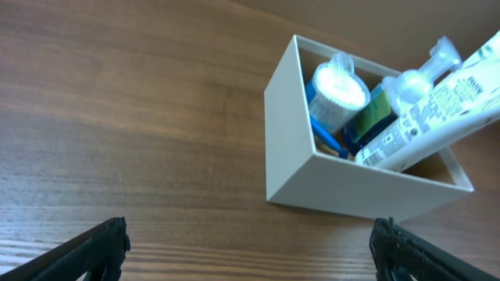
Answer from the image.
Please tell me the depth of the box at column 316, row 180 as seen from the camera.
24.2 cm

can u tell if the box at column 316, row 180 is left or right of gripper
right

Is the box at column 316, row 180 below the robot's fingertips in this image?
no

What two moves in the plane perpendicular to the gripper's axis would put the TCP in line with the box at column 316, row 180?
6.3 cm right, then 6.8 cm down

